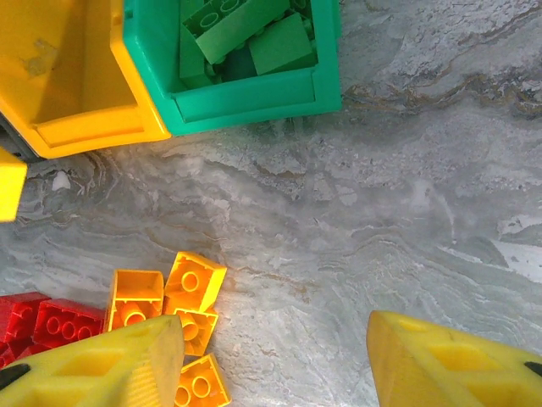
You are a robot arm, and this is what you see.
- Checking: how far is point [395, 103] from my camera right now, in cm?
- 22.2 cm
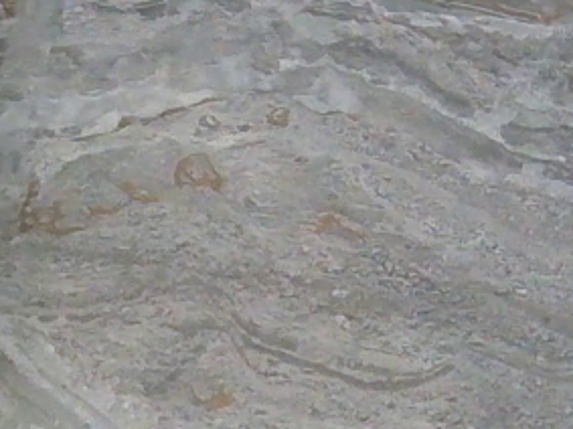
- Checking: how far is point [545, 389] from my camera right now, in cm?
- 18.3 cm
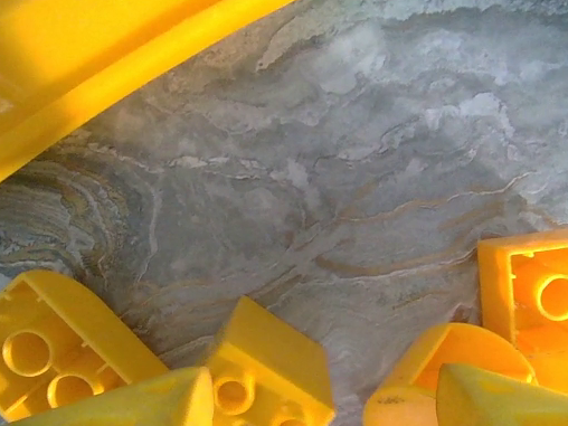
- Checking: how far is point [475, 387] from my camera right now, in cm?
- 7.3 cm
